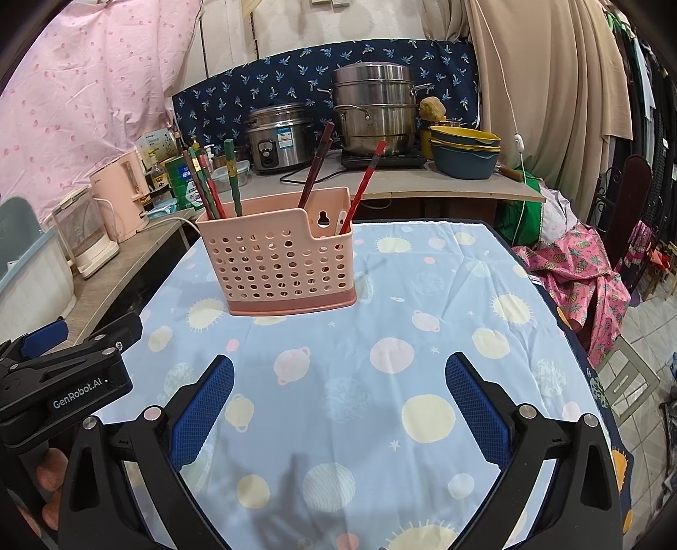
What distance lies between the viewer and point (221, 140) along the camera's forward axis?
107.2 cm

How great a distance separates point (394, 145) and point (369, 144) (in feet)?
0.270

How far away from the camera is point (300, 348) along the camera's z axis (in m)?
0.300

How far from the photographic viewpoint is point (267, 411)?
240 mm

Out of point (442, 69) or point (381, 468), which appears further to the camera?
point (442, 69)

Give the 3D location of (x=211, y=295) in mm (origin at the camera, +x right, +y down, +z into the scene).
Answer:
(-209, 19, 389)

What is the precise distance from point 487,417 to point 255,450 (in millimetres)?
225

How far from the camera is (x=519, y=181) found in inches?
27.06

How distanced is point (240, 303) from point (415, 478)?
30.1cm

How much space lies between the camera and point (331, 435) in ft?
0.711

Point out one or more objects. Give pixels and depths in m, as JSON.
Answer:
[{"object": "rice cooker", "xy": [279, 140], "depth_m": 0.804}]

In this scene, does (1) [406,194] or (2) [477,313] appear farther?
(1) [406,194]

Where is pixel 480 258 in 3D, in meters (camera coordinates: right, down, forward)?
(0.245, -0.045, 0.412)

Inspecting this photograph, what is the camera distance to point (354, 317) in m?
0.334

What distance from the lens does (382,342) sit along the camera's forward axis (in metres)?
0.296

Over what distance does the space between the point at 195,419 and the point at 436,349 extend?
0.864 ft

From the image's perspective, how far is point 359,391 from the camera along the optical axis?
0.824 feet

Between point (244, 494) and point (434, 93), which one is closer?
point (244, 494)
